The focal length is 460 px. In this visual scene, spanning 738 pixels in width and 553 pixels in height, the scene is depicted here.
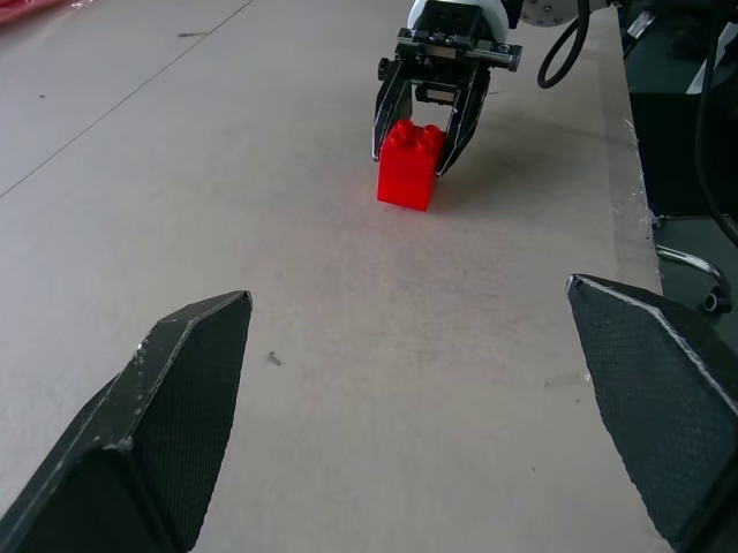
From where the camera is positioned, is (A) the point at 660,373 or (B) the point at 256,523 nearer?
(A) the point at 660,373

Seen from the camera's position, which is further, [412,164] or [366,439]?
[412,164]

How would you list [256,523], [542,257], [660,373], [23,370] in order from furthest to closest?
[542,257], [23,370], [256,523], [660,373]

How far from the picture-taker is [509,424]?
0.183 m

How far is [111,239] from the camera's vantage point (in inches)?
9.83

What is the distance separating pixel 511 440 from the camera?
178 mm

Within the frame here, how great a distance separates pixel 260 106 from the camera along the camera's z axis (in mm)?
344

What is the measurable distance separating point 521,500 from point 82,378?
0.183 m

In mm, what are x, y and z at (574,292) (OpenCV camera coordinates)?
(45, 3, 99)

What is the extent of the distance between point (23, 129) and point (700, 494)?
1.336 ft

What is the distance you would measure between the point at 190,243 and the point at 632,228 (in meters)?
0.249

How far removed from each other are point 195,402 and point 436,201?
22.6cm

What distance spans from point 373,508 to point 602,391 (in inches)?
4.08

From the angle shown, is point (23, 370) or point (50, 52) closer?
point (23, 370)

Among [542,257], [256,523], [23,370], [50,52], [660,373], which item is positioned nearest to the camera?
[660,373]

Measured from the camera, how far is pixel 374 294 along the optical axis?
0.749ft

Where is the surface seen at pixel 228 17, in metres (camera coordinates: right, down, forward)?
(-0.138, -0.261, 0.453)

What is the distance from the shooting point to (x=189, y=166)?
0.294m

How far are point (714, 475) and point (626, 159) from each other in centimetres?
29.7

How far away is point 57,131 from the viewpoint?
1.041 ft

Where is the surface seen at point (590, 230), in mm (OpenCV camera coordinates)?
(127, -27, 260)

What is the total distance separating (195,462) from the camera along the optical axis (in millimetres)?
72

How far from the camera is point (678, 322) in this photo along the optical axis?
0.069 metres
